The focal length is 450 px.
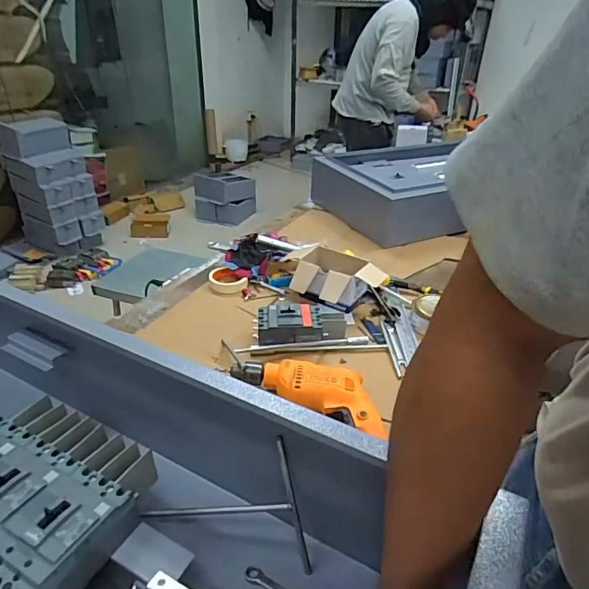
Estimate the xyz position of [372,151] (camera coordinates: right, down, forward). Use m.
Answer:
(0.283, -0.517, 1.677)

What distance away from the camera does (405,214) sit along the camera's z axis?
1.386 meters

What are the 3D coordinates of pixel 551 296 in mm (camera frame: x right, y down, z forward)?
(122, 1, 213)

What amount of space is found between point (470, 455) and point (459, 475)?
0.017 meters

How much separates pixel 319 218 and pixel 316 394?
889 millimetres

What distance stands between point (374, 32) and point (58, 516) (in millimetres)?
2252

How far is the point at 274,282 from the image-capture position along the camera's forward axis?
3.656 feet

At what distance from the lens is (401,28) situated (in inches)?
81.45

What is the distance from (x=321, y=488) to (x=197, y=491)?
21.7 cm

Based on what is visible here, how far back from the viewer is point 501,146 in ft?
0.741

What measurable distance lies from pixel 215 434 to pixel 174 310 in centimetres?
49.3

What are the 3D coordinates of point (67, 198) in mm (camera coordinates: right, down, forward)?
(-1284, -537, 2579)

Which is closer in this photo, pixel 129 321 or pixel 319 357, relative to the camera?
pixel 319 357

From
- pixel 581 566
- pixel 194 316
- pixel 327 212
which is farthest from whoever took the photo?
pixel 327 212

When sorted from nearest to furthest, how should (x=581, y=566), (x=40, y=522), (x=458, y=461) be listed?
1. (x=458, y=461)
2. (x=581, y=566)
3. (x=40, y=522)

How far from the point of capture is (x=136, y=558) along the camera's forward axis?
0.439m

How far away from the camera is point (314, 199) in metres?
1.581

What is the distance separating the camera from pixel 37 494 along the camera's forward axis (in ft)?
1.411

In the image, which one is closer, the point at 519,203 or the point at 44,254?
the point at 519,203

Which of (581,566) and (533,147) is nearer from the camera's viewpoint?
(533,147)

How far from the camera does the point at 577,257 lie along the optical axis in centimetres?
19.6

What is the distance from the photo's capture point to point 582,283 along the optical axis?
20.2 cm

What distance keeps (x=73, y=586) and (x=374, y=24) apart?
2250mm
